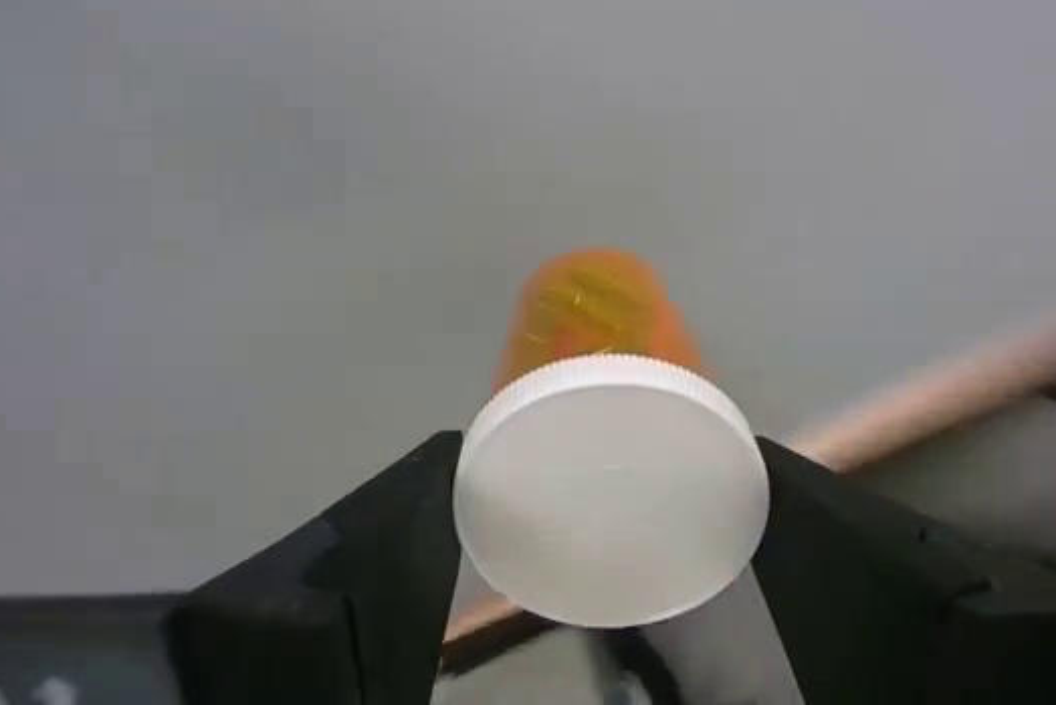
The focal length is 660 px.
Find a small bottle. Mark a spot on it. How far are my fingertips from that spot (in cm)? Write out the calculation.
Where the fingertips would meet: pixel (605, 462), depth ≈ 11.0 cm
Small bottle: pixel (612, 479), depth ≈ 8.9 cm
Ahead = object depth − fingertip depth = 8.9 − 11.0 = -2.1 cm
Right of the fingertips ≈ -0.1 cm
Down from the fingertips ≈ -0.1 cm
Total distance = √(ahead² + right² + down²) = √((-2.1)² + (-0.1)² + (-0.1)²) = 2.1 cm
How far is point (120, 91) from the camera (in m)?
0.146
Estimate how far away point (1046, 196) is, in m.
0.216
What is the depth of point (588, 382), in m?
0.085
